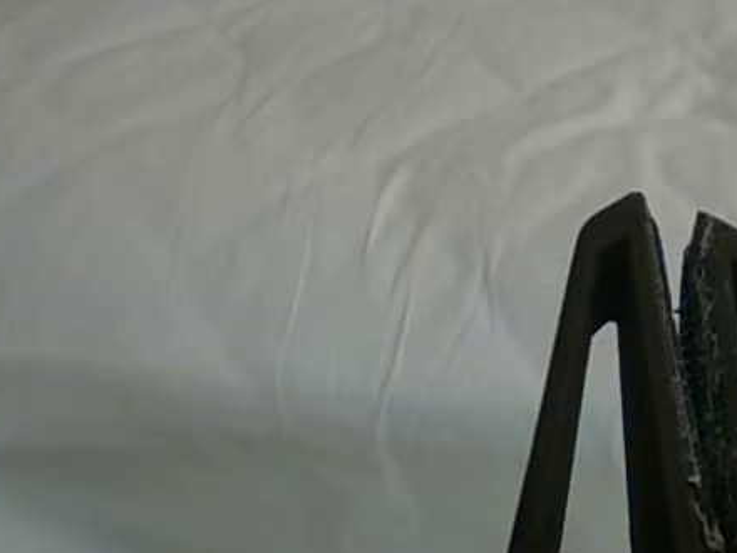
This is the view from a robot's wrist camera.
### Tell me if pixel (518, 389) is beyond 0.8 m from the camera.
nope

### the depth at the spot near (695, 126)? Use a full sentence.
Looking through the camera, the spot near (695, 126) is about 0.57 m away.

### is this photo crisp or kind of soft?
it's fairly soft and a bit blurry, with dim lighting.

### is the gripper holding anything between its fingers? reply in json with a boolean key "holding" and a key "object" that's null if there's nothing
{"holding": false, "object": null}

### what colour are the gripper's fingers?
black or very dark

